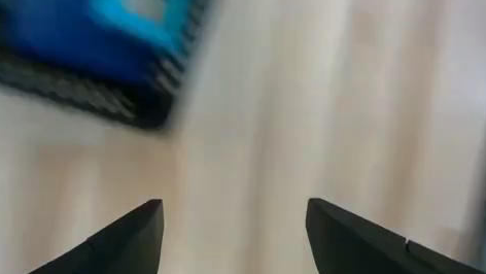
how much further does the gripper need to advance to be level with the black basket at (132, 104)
roughly 5.2 centimetres
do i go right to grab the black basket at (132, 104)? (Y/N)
N
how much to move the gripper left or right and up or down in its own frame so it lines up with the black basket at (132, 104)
left by 4.4 centimetres; up by 2.4 centimetres
